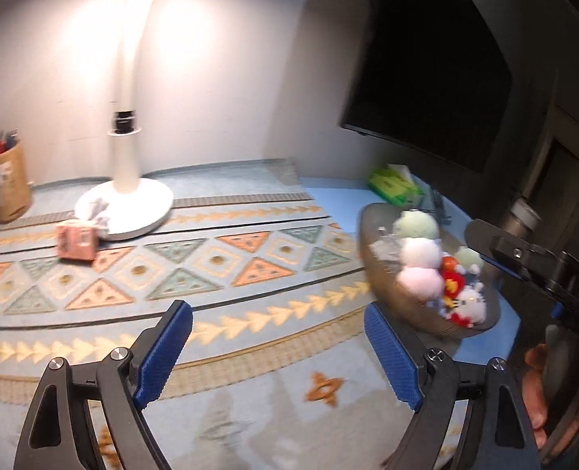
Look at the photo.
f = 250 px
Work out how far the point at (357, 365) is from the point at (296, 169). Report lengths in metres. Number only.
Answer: 0.445
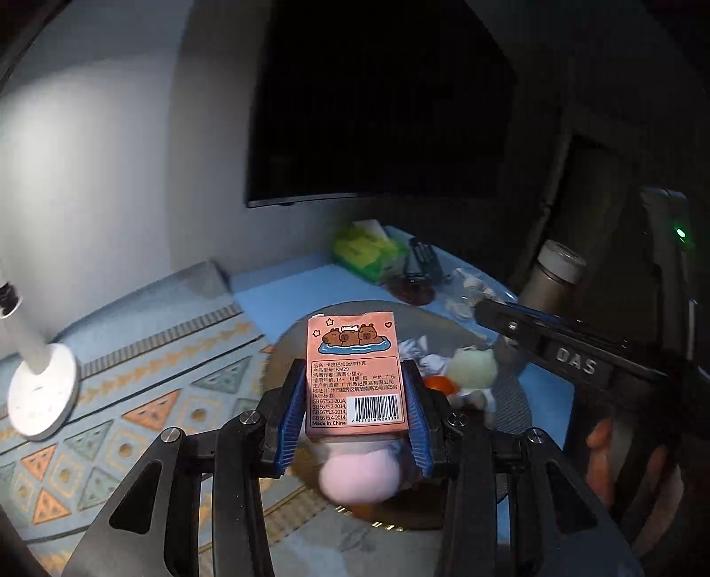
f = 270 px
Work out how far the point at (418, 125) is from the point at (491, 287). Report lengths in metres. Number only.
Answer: 0.328
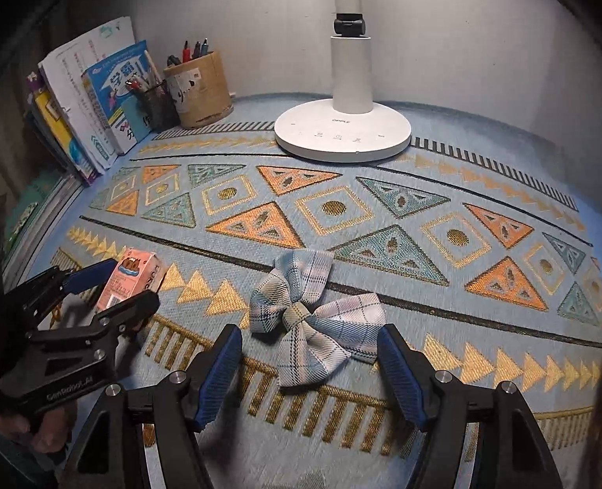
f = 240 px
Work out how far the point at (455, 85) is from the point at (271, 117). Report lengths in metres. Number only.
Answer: 0.269
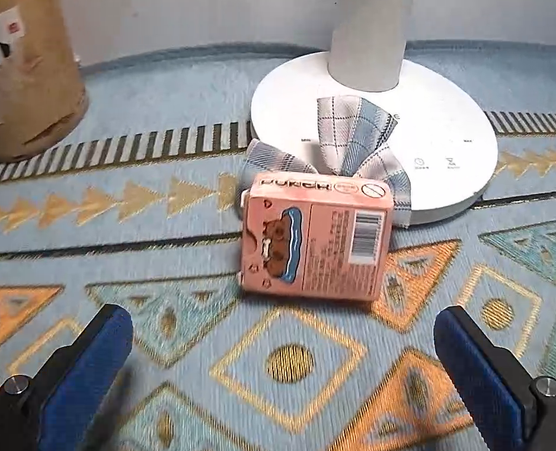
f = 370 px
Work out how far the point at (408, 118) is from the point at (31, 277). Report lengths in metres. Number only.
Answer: 0.234
